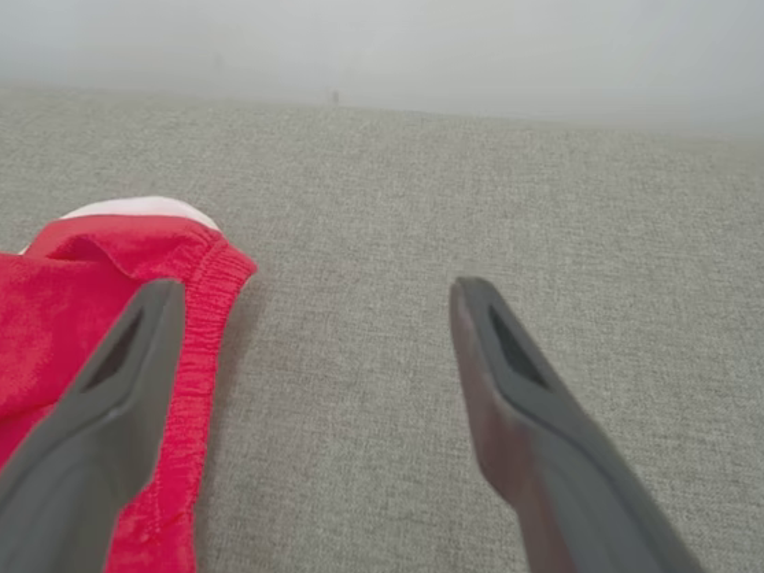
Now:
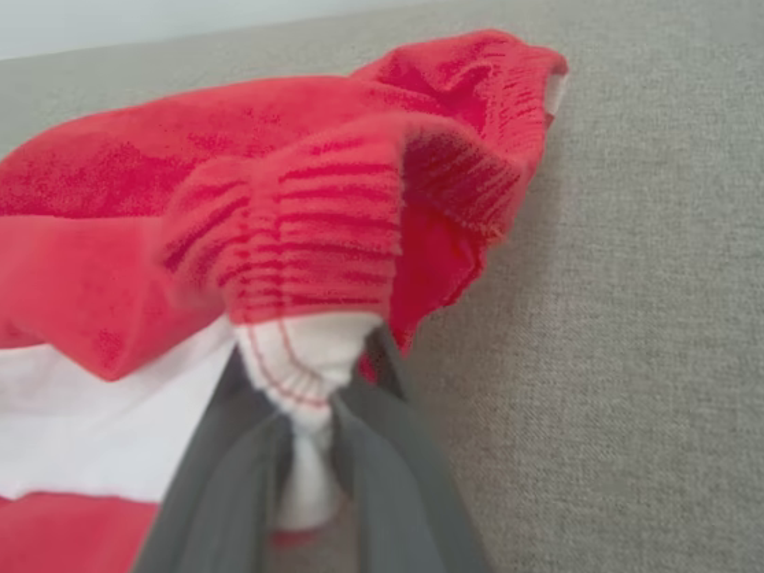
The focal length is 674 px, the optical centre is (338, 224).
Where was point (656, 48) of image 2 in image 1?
[377, 232]
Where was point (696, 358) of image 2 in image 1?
out of view
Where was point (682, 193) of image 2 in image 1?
[361, 428]
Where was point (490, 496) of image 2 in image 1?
out of view
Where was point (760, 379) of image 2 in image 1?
out of view
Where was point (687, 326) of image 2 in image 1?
out of view
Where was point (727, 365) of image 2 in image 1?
out of view
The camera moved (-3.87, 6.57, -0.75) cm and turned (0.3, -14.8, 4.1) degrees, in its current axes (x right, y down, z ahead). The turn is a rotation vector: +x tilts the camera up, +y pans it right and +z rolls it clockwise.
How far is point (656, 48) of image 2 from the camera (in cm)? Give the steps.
Match in image 1: (377, 232)
Lens distortion: small
With the camera's turn undone = (377, 232) rotated by (-0.3, 14.8, -4.1) degrees = (559, 227)
Parallax in y = 227 − 48 = 179 px
Pixels from centre = 227 − 224 = 3 px
Depth = (focal length × move down − pixels from centre × move ahead) ÷ parallax = (674 × 6.57 − 3 × (-0.75)) ÷ 179 = (4428.18 − (-2.25)) ÷ 179 = 4430.43 ÷ 179 = 24.8 cm
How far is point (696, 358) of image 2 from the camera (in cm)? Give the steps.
Match in image 1: out of view, so can't triangulate
Estimated depth ≈ 15.7 cm
